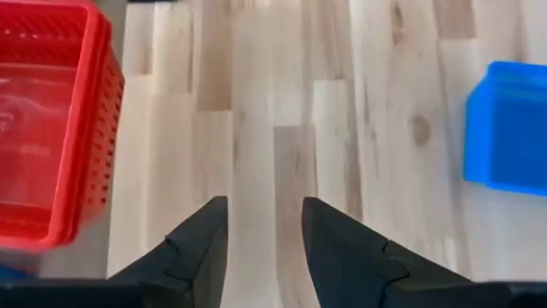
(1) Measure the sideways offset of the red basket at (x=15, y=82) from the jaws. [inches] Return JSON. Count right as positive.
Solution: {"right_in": -6.4}
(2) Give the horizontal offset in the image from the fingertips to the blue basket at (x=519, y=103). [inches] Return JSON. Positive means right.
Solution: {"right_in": 10.9}
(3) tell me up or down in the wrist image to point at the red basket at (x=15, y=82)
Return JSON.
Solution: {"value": "up"}
